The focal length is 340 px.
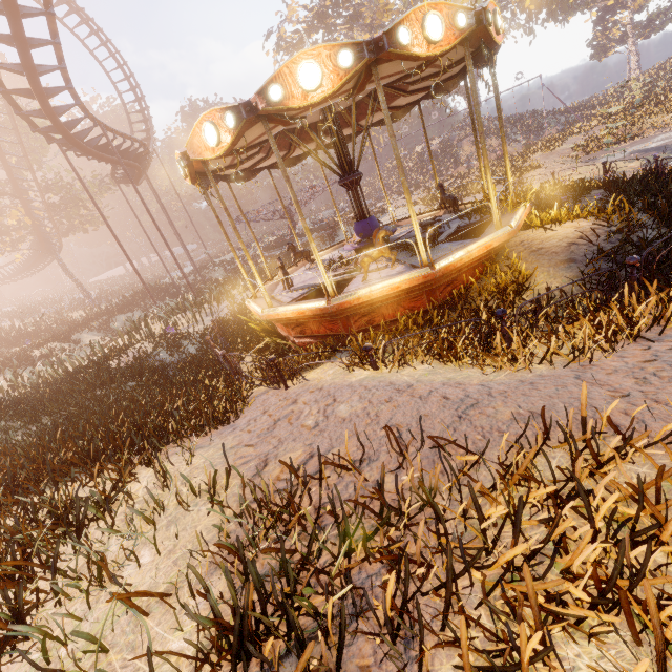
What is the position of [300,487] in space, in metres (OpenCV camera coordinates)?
(-0.33, 1.41, 3.12)

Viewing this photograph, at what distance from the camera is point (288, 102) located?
5211mm

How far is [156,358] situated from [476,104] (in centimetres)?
1156

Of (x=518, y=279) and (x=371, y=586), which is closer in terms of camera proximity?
(x=371, y=586)

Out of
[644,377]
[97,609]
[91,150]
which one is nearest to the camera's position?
[97,609]

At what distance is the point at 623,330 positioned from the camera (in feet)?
13.5

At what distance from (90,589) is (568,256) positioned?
8070 mm

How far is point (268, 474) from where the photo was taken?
3.51m

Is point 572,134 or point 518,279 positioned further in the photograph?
point 572,134

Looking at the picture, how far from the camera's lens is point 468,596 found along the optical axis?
1.76 meters

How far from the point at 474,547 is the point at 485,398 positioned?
1862 millimetres

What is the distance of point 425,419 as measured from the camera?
345cm

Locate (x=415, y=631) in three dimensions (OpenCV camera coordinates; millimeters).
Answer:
(385, 1435, 1631)

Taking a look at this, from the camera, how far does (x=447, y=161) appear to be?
45.5m

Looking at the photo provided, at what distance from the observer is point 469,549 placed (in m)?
1.92

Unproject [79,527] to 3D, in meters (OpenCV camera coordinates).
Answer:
(-2.35, 1.76, 3.08)

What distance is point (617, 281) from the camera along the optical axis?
15.9 ft

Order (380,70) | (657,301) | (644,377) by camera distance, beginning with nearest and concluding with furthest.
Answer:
(644,377) < (657,301) < (380,70)

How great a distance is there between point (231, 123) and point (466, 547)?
254 inches

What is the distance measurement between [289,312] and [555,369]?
196 inches

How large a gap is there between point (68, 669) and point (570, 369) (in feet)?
16.3

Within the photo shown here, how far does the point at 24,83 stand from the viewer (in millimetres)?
59375

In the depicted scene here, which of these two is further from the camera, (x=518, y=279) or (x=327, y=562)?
(x=518, y=279)
